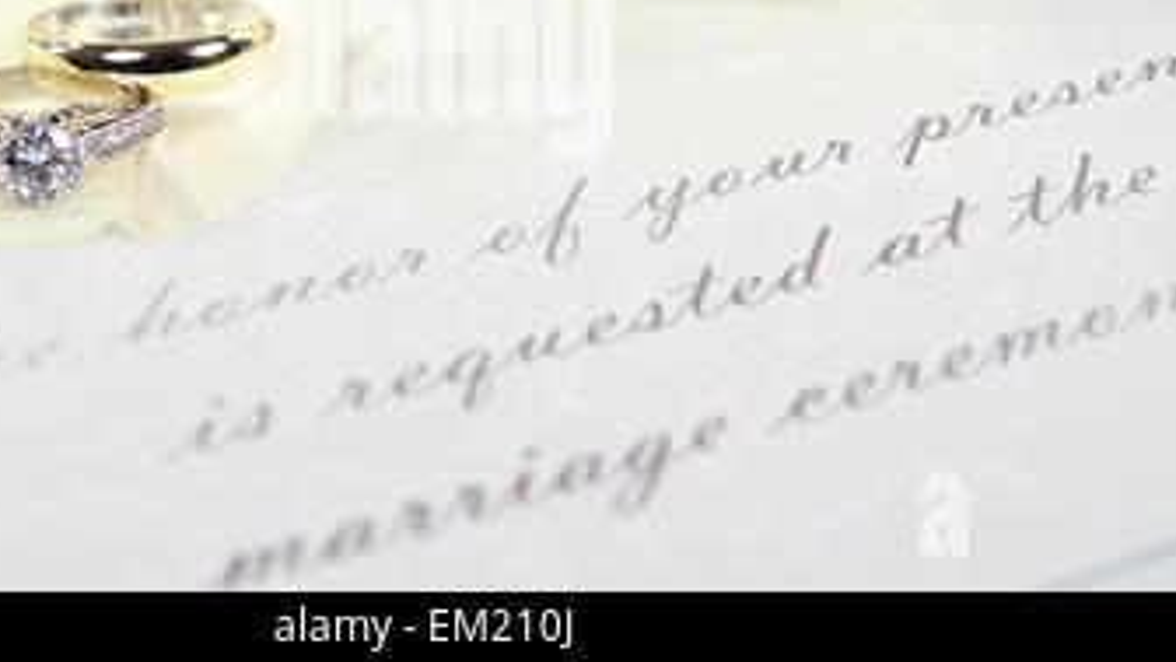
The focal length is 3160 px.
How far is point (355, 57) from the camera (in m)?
0.29
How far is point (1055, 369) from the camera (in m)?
0.23
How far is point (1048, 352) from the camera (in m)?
0.24
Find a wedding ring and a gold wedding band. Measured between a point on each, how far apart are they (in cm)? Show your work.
Wedding ring: at (33, 131), depth ≈ 25.9 cm
Gold wedding band: at (152, 40), depth ≈ 28.0 cm
Difference across the image ≈ 1.1 cm
Depth difference = 28.0 - 25.9 = 2.1 cm
Total distance = √(difference across the image² + depth difference²) = √(1.1² + 2.1²) = 2.4 cm
